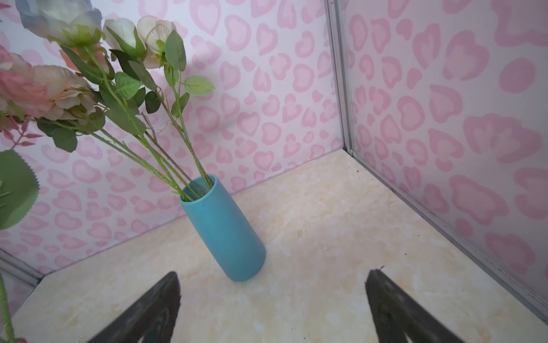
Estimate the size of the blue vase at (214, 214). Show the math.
True size ≈ 22.0 cm
Edge pixels: (192, 181), (255, 275)
Apparent size = √((255 − 192)² + (275 − 181)²) = 113 px
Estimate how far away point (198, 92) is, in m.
0.352
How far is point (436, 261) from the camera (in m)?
0.320
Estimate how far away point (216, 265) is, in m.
0.460
